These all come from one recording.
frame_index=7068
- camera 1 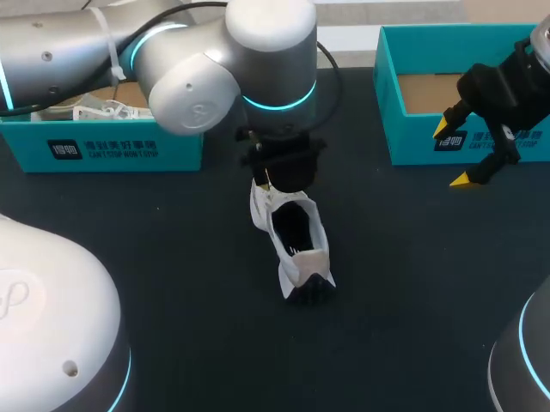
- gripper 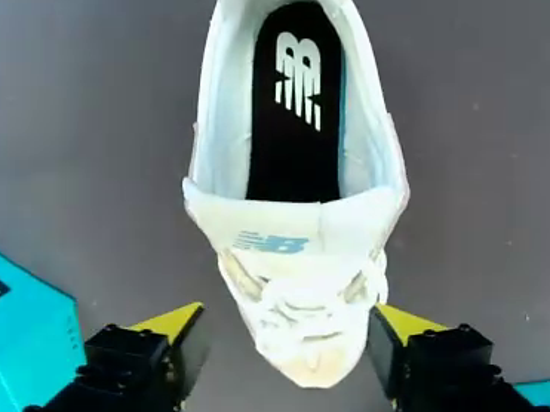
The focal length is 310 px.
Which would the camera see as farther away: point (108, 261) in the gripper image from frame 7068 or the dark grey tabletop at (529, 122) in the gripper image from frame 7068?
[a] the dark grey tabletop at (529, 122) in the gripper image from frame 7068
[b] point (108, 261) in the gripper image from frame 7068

[b] point (108, 261) in the gripper image from frame 7068

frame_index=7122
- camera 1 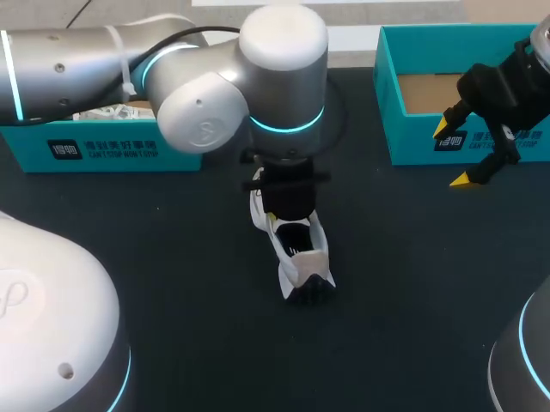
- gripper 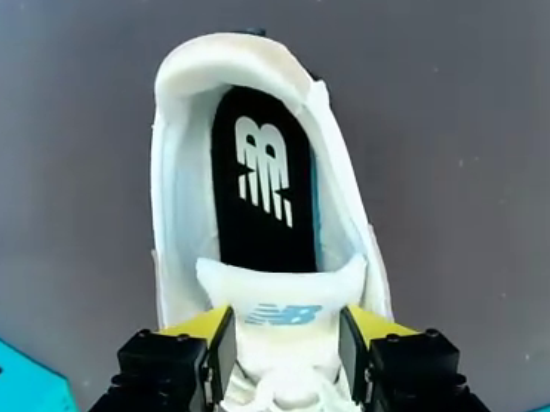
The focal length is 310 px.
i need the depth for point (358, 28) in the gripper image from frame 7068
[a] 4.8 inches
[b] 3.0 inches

[a] 4.8 inches

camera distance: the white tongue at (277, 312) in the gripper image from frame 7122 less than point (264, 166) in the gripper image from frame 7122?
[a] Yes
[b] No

[a] Yes

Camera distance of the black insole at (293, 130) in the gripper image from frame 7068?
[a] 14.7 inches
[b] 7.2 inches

[b] 7.2 inches

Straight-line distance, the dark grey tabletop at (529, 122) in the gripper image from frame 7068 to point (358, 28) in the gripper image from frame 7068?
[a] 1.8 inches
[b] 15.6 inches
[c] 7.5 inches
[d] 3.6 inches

[c] 7.5 inches

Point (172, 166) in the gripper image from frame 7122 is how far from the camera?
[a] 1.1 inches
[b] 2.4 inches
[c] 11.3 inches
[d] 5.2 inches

[d] 5.2 inches

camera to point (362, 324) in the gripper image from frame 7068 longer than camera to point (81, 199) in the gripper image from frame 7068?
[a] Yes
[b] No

[b] No

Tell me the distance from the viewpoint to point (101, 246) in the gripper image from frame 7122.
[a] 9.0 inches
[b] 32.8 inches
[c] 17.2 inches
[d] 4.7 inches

[a] 9.0 inches

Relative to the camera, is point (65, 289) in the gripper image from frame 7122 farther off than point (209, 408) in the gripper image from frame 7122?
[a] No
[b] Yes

[b] Yes

